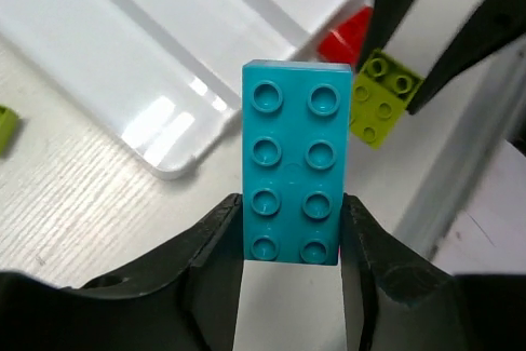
the cyan lego seen at (296, 102) overall length = 6.3 cm
estimated width of the cyan lego seen at (296, 102) = 3.0 cm
nearer the camera, the red lego seen at (341, 45) or the cyan lego seen at (296, 102) = the cyan lego
the cyan lego seen at (296, 102) to the red lego seen at (341, 45) dist = 24.0 cm
